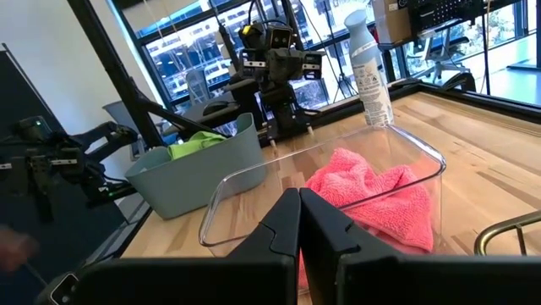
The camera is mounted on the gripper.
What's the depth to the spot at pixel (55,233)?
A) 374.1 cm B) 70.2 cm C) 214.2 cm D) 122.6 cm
C
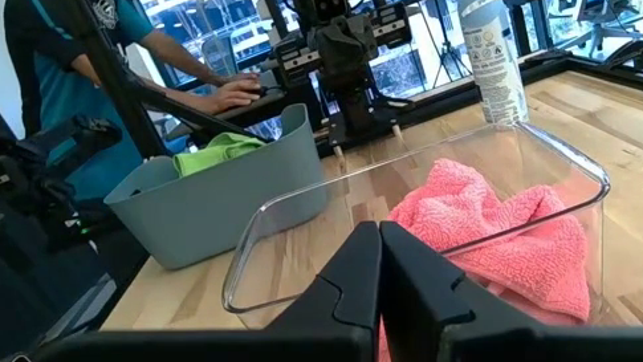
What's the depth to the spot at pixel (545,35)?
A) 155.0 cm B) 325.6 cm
B
